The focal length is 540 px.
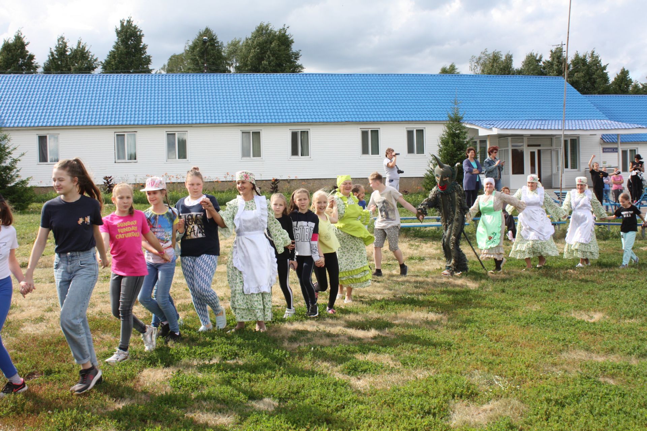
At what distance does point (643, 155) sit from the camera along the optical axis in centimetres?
2998

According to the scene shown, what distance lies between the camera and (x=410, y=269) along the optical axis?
1017cm

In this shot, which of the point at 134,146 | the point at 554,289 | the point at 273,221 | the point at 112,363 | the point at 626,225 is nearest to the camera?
the point at 112,363

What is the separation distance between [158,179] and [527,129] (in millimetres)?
21778

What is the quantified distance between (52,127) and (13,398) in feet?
73.8

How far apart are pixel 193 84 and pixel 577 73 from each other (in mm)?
35249

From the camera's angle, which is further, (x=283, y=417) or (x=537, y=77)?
(x=537, y=77)

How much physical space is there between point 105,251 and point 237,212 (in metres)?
1.61

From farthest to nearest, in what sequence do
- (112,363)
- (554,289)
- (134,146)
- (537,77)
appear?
(537,77) → (134,146) → (554,289) → (112,363)

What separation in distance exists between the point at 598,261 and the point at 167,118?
19798mm

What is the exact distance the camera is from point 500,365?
16.5ft

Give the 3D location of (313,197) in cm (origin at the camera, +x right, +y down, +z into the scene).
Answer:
(-14, -24, 746)

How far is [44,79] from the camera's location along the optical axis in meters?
27.3

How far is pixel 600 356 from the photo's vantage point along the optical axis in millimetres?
5336

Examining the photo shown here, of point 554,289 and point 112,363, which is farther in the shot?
point 554,289

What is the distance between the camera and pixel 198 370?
5.04 meters

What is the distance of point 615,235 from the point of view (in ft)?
46.2

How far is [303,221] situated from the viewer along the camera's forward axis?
6914mm

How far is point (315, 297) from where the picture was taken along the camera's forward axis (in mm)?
6961

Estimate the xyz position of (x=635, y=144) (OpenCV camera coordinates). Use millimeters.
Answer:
(17215, -3897, 29812)

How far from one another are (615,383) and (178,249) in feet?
15.1

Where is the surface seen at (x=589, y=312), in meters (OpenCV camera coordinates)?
(3.44, 1.26, 6.99)

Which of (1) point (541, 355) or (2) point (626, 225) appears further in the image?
(2) point (626, 225)
